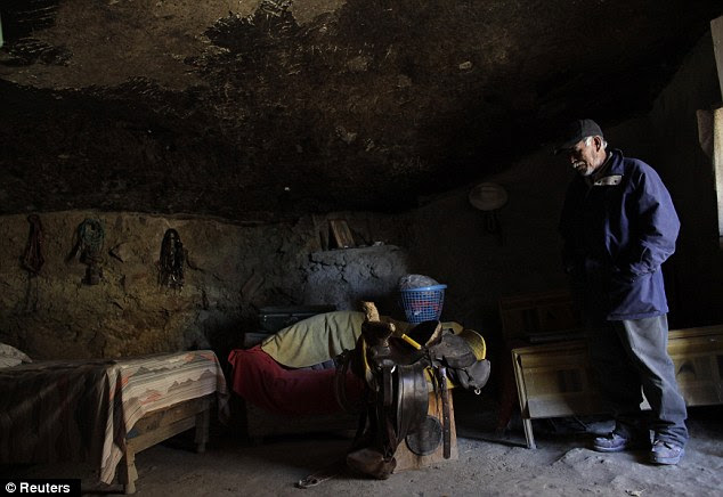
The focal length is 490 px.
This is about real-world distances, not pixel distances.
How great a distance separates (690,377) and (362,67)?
2747 millimetres

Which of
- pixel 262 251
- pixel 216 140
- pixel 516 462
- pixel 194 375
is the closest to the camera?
pixel 516 462

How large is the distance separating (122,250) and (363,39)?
286cm

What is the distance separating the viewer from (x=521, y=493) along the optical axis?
2299 mm

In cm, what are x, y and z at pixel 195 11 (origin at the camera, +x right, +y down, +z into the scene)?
(-92, -132, 275)

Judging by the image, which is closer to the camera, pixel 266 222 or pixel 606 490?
pixel 606 490

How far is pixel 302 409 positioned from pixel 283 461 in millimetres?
426

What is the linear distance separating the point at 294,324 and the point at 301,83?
6.02 feet

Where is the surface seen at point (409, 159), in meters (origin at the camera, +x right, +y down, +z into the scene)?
(0.44, -0.81, 4.44)

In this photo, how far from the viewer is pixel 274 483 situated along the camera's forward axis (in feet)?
8.82

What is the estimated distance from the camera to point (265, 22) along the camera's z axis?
291cm

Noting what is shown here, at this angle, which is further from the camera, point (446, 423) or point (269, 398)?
point (269, 398)

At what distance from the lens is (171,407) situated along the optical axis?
3154 millimetres

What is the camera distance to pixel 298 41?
3107mm

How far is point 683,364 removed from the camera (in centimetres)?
269

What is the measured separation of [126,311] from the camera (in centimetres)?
442

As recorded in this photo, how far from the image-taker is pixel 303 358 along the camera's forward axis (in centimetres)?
372

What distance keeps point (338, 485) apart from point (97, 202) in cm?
330

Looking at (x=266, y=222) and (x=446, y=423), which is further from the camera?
(x=266, y=222)

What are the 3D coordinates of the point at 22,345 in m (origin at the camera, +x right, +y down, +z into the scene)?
(-2.89, 0.83, 4.20)

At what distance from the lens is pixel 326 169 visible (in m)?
4.47

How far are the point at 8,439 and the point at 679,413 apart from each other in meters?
3.49

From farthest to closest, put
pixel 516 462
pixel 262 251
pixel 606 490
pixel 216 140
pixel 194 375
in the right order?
1. pixel 262 251
2. pixel 216 140
3. pixel 194 375
4. pixel 516 462
5. pixel 606 490
